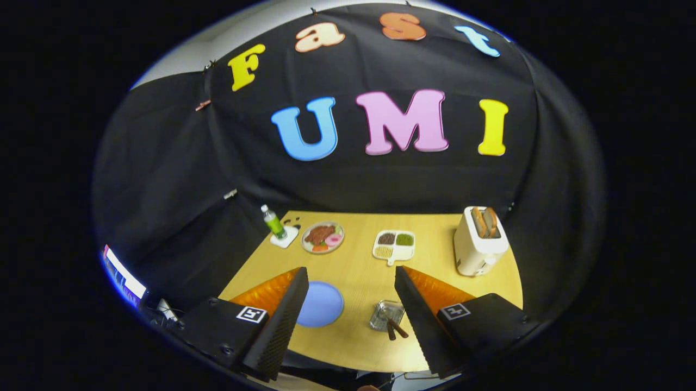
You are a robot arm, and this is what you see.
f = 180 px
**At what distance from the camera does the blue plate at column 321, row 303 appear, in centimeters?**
~48.2 cm

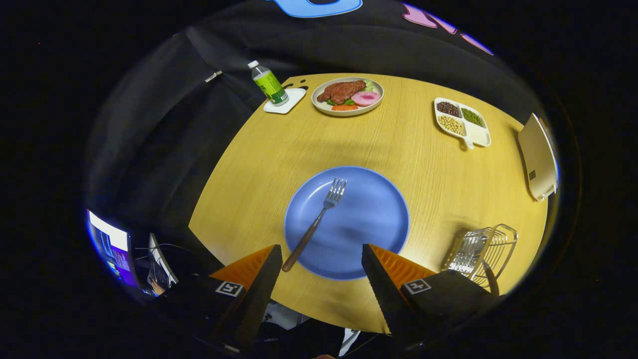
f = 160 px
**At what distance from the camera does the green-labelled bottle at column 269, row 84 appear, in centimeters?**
~38.2 cm

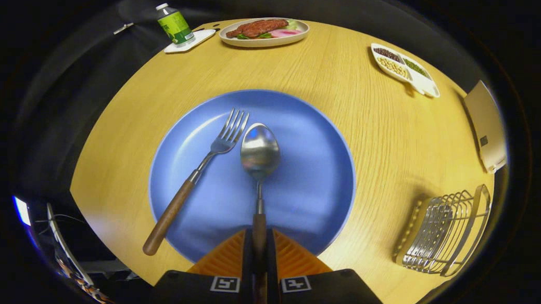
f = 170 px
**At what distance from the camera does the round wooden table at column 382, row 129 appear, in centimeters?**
~18.0 cm

